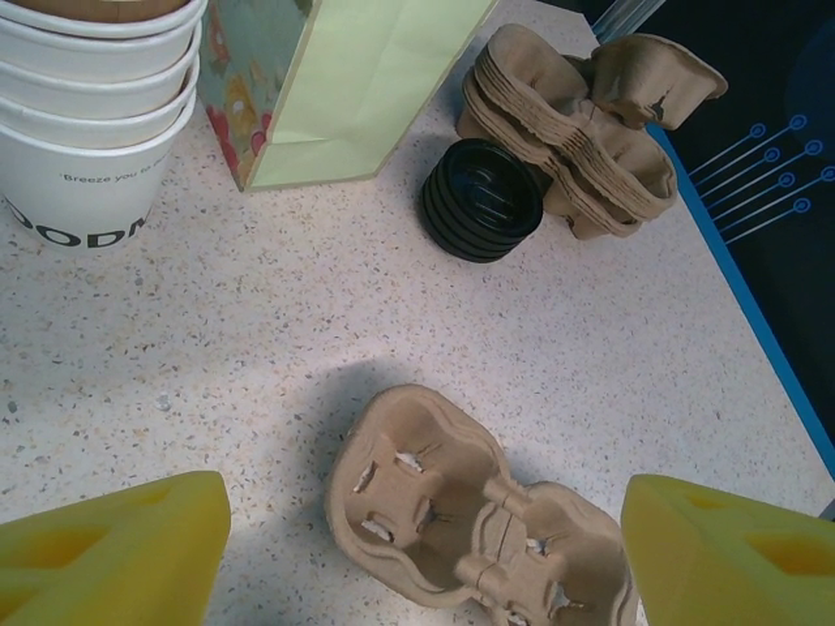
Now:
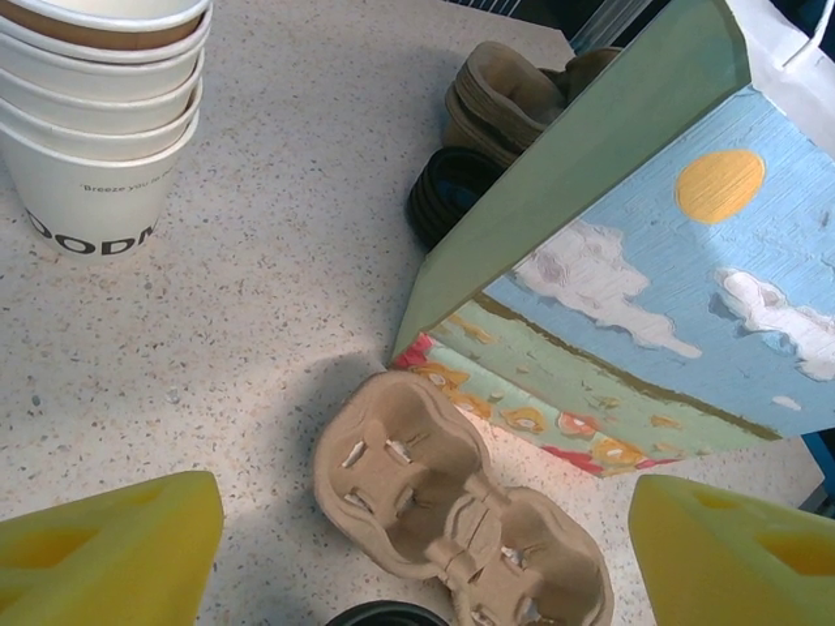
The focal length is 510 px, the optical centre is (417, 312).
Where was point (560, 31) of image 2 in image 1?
[582, 15]
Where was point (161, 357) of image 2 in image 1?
[151, 360]
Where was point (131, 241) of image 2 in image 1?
[120, 234]
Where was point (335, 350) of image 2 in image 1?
[339, 353]
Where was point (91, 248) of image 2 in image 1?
[76, 240]
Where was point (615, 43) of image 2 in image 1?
[640, 30]
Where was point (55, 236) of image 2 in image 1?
[36, 227]
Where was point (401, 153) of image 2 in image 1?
[413, 142]
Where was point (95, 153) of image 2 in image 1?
[75, 140]
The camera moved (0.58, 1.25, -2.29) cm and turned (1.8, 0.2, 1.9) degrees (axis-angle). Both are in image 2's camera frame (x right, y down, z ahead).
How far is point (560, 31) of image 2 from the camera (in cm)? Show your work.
Same point in image 1: (582, 15)
Lens distortion: small
Without the rotation = (582, 15) rotated by (-1.8, -0.2, -1.9) degrees = (568, 31)
Disparity in x = 568 - 560 = 8 px, too small to triangulate
Estimated depth ≈ 76.3 cm
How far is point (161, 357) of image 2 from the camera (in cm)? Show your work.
Same point in image 1: (151, 360)
Lens distortion: small
Without the rotation = (151, 360) rotated by (-1.8, -0.2, -1.9) degrees = (150, 385)
Disparity in y = 385 - 357 = 28 px
Pixels from centre = 385 - 312 = 73 px
Depth = (focal length * move down - pixels from centre * move ahead) / disparity = (510 * 1.25 - 73 * (-2.29)) / 28 = (637.5 - (-167.17)) / 28 = 804.67 / 28 = 28.7 cm
